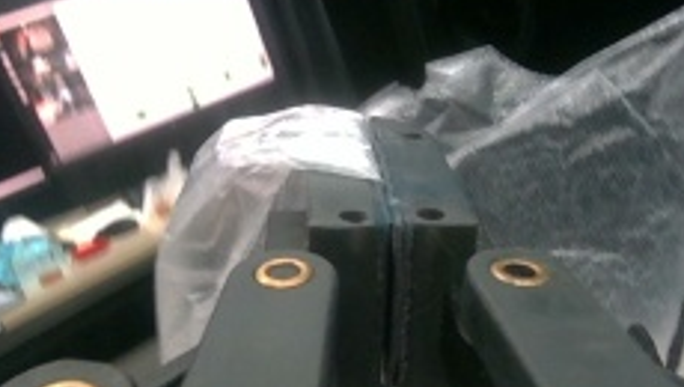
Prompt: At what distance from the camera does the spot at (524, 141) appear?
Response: 0.176 metres.

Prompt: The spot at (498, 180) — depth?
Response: 0.174 metres.

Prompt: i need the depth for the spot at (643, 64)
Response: 0.182 metres.

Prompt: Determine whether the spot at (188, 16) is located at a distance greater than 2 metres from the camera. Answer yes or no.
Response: No.

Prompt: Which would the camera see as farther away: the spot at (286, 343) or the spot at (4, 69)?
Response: The spot at (4, 69).

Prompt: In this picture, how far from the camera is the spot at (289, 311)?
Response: 0.072 metres.

